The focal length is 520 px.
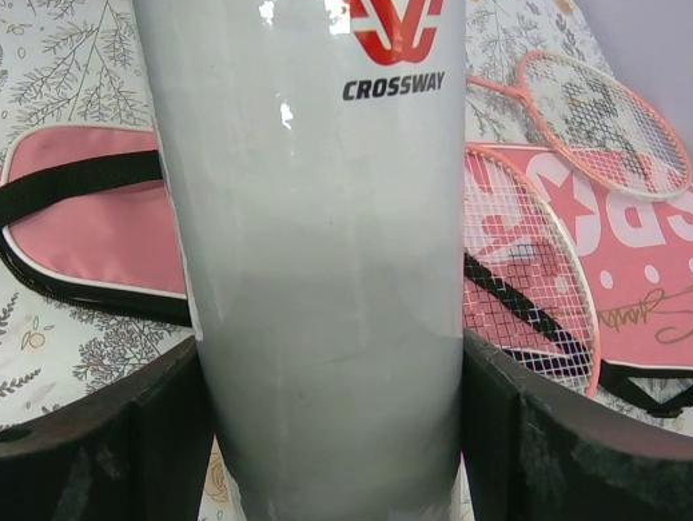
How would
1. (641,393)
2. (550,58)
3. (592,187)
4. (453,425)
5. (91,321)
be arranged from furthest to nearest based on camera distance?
(550,58)
(592,187)
(641,393)
(91,321)
(453,425)

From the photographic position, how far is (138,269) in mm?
289

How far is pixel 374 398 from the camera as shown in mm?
98

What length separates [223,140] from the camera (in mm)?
81

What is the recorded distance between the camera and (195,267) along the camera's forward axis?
0.314ft

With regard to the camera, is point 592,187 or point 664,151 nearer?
point 592,187

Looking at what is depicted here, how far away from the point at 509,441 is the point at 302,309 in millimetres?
45

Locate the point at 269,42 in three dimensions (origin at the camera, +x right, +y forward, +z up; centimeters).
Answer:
(-1.1, 7.4, 3.1)

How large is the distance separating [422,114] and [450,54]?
0.039 feet

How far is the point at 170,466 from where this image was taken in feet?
0.326

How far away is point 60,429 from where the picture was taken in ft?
0.249

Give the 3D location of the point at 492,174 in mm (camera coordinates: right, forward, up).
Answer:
(126, 458, 75)

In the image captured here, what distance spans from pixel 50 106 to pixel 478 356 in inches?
12.39

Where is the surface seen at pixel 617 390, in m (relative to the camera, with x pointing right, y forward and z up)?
(0.228, 0.437, -0.110)

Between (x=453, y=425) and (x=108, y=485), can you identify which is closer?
(x=108, y=485)

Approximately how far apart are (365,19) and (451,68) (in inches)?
0.78

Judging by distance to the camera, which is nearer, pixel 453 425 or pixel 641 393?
pixel 453 425

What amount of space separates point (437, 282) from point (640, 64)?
68.5 cm

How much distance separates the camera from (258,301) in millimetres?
90

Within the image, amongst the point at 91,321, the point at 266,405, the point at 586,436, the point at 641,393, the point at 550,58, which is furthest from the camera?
the point at 550,58

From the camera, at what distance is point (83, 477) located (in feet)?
0.218

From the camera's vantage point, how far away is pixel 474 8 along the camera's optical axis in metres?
0.568

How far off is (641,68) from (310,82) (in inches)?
27.66
